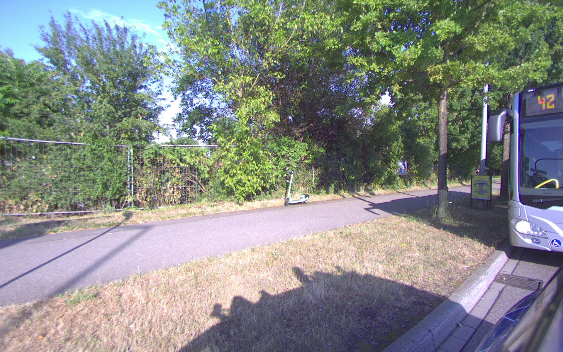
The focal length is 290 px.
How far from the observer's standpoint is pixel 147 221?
6.53 metres

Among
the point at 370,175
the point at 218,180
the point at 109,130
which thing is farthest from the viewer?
the point at 370,175

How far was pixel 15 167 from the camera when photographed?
7525 mm

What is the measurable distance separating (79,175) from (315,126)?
838cm

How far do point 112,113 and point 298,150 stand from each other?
242 inches

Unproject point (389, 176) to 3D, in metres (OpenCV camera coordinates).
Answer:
(6.35, 0.22, 16.54)

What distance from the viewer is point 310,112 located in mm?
11329

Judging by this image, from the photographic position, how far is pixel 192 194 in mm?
9416

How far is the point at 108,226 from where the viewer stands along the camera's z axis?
6.05 meters

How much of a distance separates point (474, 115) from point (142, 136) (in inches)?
546

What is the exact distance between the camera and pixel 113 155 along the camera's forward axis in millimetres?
8123

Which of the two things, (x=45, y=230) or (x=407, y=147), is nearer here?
(x=45, y=230)

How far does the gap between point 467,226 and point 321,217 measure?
3.40 m

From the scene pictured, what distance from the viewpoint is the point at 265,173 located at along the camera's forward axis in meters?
10.1

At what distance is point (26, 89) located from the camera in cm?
701

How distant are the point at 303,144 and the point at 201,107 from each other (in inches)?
158

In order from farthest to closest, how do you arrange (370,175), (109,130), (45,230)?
(370,175)
(109,130)
(45,230)

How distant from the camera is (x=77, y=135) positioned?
7880mm

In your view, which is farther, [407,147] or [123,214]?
[407,147]

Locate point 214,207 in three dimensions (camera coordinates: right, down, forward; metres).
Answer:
(-1.79, 0.96, 8.29)

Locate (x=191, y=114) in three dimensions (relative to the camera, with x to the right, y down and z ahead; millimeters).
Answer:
(-3101, -2034, 10531)

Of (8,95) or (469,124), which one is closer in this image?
(8,95)

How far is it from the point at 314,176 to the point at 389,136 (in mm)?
4819
